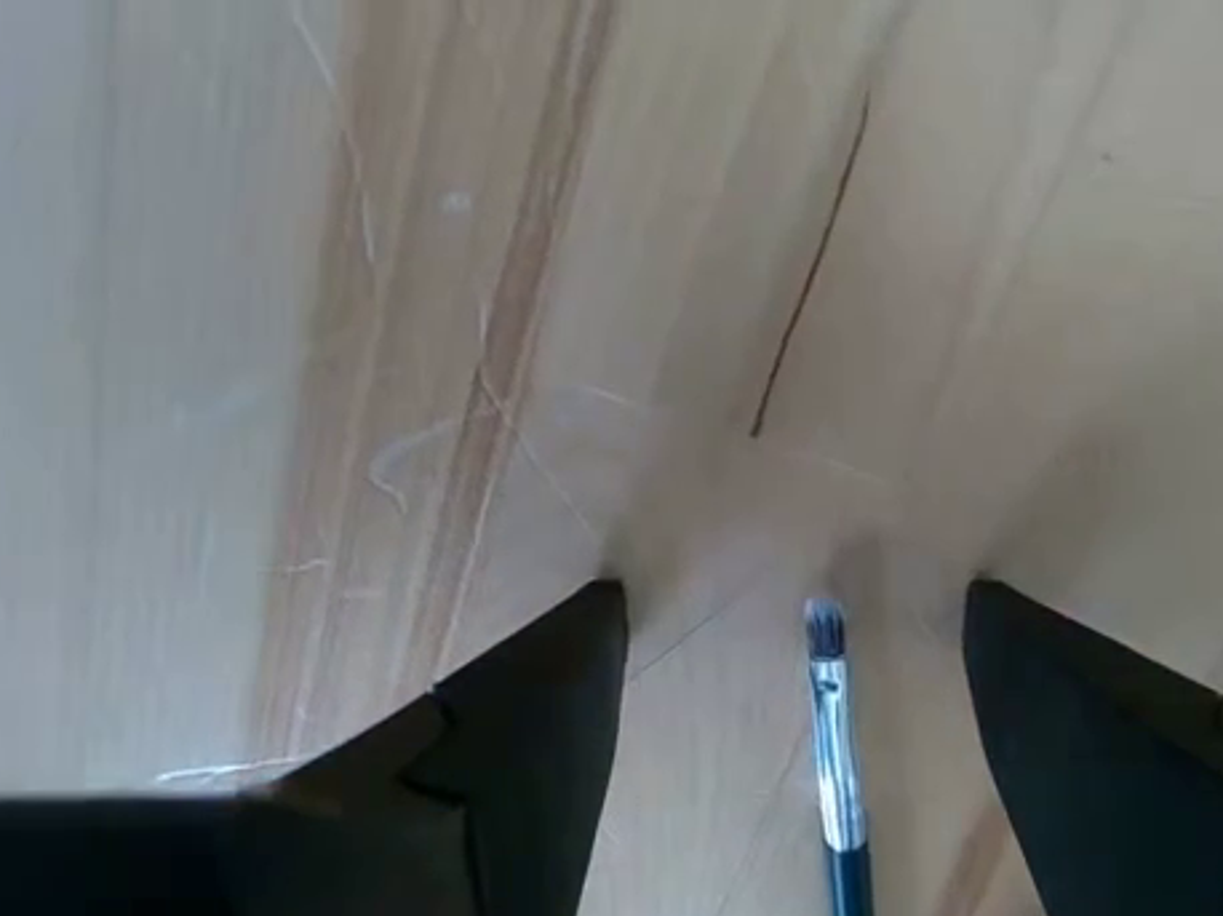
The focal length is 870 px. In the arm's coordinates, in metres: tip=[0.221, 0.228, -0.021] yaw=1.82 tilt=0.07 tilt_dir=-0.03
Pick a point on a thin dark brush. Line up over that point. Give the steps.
Thin dark brush: at (823, 615)
Going straight down, the gripper lands at: (805, 621)
Gap right in the image ≈ 0.001 m
Gap up in the image ≈ 0.007 m
Image right, in the arm's axes = (cos(yaw), sin(yaw)) = (cos(1.82), sin(1.82)) = (-0.247, 0.969)
Image up, in the arm's axes = (-sin(yaw), cos(yaw)) = (-0.969, -0.247)
Move = gap right × image right + gap up × image up = 0.001 × (-0.247, 0.969) + 0.007 × (-0.969, -0.247) = (-0.007, -0.001) m
Target = tip + move = (0.221, 0.228) + (-0.007, -0.001) = (0.214, 0.227) m
Length of the move = √((-0.007)² + (-0.001)²) = 0.007 m
Lined up before moving (within 0.02 m)? 0.007 < 0.02, so yes
